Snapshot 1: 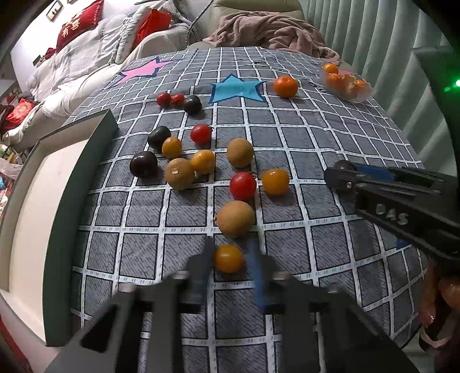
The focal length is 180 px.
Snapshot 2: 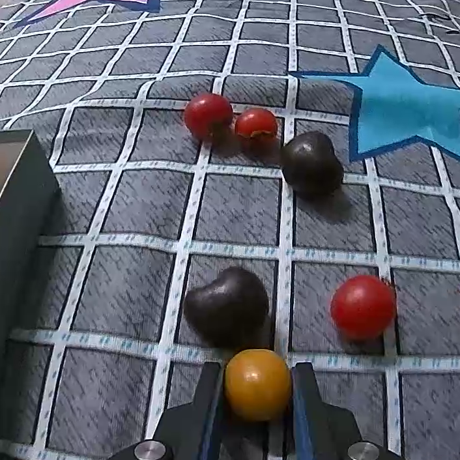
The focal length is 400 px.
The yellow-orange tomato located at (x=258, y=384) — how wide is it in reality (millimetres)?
19
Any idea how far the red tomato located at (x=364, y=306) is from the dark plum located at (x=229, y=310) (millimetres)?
43
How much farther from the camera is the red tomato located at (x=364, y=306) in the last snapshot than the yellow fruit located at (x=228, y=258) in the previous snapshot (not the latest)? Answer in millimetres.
22
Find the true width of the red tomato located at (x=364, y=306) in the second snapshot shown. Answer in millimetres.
23
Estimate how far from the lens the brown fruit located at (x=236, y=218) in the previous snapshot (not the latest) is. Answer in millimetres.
118
